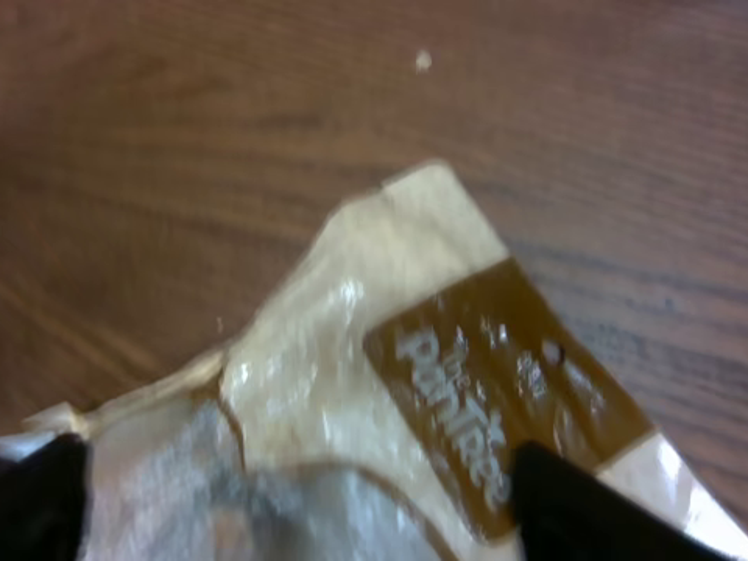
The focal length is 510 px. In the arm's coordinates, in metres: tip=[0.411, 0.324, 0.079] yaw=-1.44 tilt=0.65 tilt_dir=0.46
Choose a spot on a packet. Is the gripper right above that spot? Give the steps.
Packet: pixel (318, 446)
Going straight down, the gripper lands at: (359, 429)
Error right in the picture ≈ -0.012 m
Error up in the picture ≈ -0.006 m
Picture right, in the arm's axes = (cos(yaw), sin(yaw)) = (cos(-1.44), sin(-1.44)) = (0.130, -0.991)
Picture up, in the arm's axes = (-sin(yaw), cos(yaw)) = (0.991, 0.130)
Move = error right × picture right + error up × picture up = -0.012 × (0.130, -0.991) + (-0.006) × (0.991, 0.130) = (-0.008, 0.011) m
Goal = tip + move = (0.411, 0.324) + (-0.008, 0.011) = (0.403, 0.335) m
Distance to move = √((-0.008)² + 0.011²) = 0.014 m
Lined up (within 0.02 m)? 0.014 < 0.02, so yes
